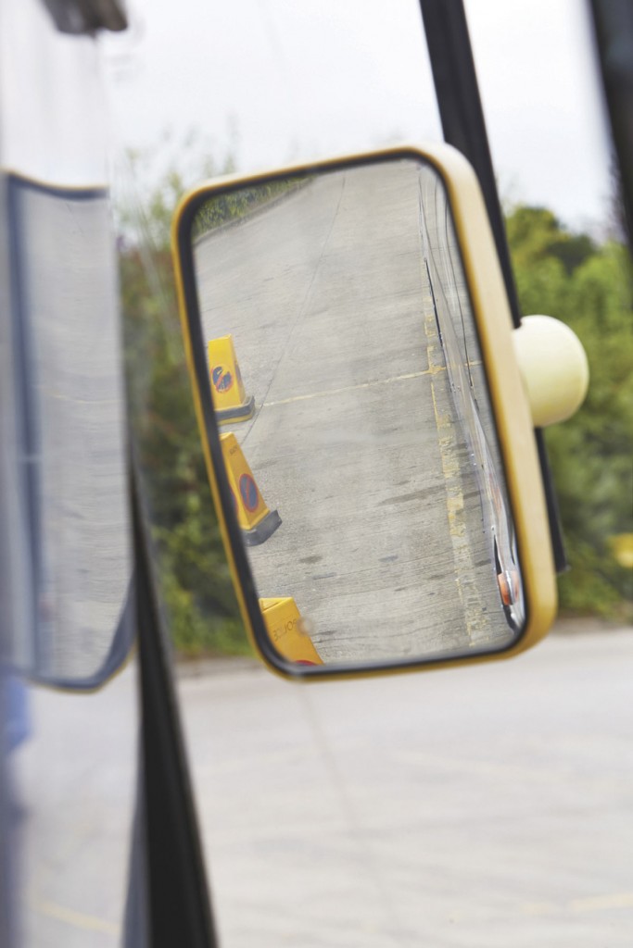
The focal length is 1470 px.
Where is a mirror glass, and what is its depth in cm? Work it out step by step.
Location: (358, 416)
Edges: (305, 172), (411, 658)
Size in the image = sqrt((411 - 305)^2 + (658 - 172)^2) = 497 px
True size: about 35.6 cm
Distance from the camera = focal length * true size / size in the image = 1470 * 35.6 / 497 = 105.3 cm
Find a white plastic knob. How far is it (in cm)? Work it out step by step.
Location: (550, 367)
Edges: (540, 316), (562, 420)
Size in the image = sqrt((562 - 540)^2 + (420 - 316)^2) = 106 px
True size: about 7.6 cm
Distance from the camera = focal length * true size / size in the image = 1470 * 7.6 / 106 = 105.4 cm
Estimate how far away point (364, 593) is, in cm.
104.6
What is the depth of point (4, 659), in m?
1.204
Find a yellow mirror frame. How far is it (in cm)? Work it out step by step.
Location: (499, 394)
Edges: (339, 159), (452, 664)
Size in the image = sqrt((452 - 339)^2 + (664 - 159)^2) = 517 px
True size: about 34.2 cm
Distance from the camera = focal length * true size / size in the image = 1470 * 34.2 / 517 = 97.2 cm
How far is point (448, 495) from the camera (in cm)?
104.7
